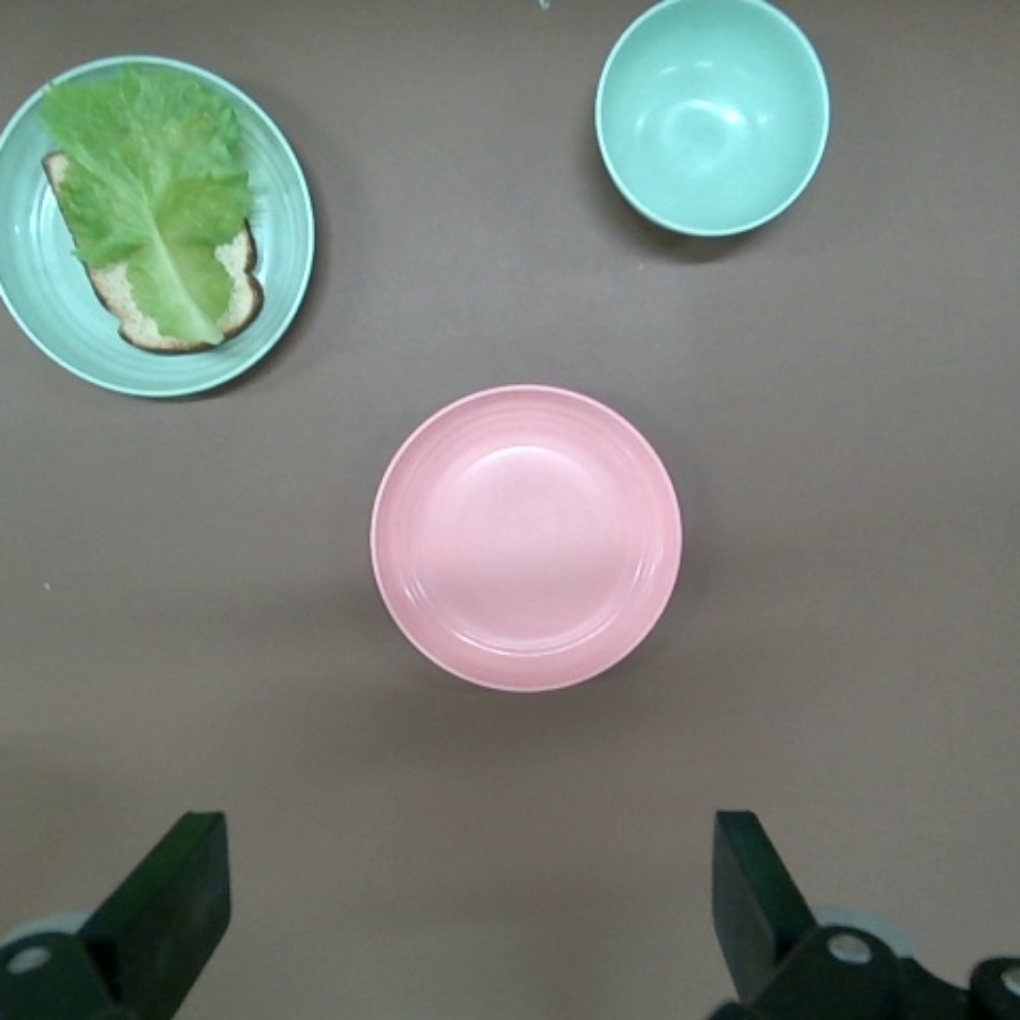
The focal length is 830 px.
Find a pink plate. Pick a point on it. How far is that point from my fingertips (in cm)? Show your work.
Where the fingertips would meet: pixel (473, 830), depth ≈ 16.4 cm
Pink plate: pixel (525, 515), depth ≈ 54.6 cm
Ahead = object depth - fingertip depth = 54.6 - 16.4 = 38.2 cm
Right of the fingertips ≈ 1.1 cm
Down from the fingertips ≈ -6.5 cm
Distance = √(ahead² + right² + down²) = √(38.2² + 1.1² + (-6.5)²) = 38.8 cm
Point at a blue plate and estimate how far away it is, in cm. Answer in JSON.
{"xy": [30, 249], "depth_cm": 51.6}
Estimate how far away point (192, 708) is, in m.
0.563
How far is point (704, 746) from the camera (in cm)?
57.2
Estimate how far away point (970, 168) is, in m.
0.527
